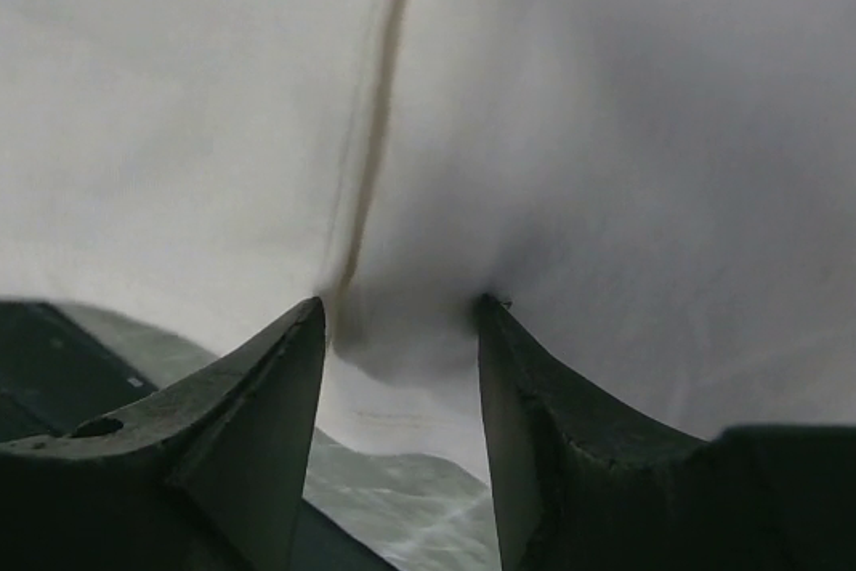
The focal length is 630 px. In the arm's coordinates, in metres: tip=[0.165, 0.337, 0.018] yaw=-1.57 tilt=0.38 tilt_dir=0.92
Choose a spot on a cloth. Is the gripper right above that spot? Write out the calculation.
Cloth: pixel (603, 90)
Spot straight below the gripper: (404, 302)
Offset right in the picture ≈ 0.037 m
Offset up in the picture ≈ 0.058 m
Picture right, in the arm's axes = (cos(yaw), sin(yaw)) = (cos(-1.57), sin(-1.57)) = (0.001, -1.000)
Picture up, in the arm's axes = (-sin(yaw), cos(yaw)) = (1.000, 0.001)
Move = offset right · picture right + offset up · picture up = 0.037 · (0.001, -1.000) + 0.058 · (1.000, 0.001) = (0.058, -0.037) m
Target = tip + move = (0.165, 0.337) + (0.058, -0.037) = (0.223, 0.300) m
Distance to move = √(0.058² + (-0.037)²) = 0.069 m
Lined up (within 0.02 m)? 0.069 ≥ 0.02, so no
